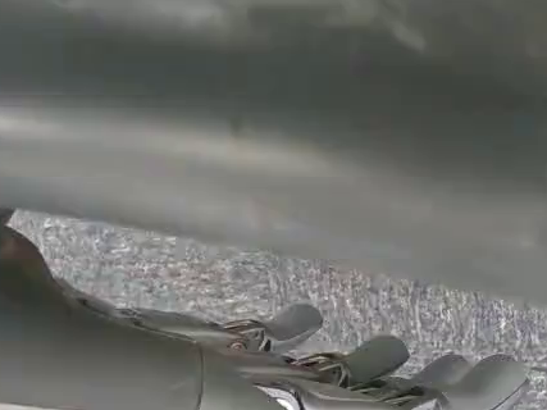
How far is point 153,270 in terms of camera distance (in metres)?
0.907

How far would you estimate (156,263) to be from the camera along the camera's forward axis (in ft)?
2.960

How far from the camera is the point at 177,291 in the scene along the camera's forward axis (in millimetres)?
879

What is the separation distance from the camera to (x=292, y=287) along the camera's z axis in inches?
30.17

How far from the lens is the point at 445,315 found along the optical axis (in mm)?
647

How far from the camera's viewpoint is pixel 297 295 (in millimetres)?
762

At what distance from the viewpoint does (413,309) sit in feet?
2.196

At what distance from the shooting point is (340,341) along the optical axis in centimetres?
72.9

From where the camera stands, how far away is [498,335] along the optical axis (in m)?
0.610
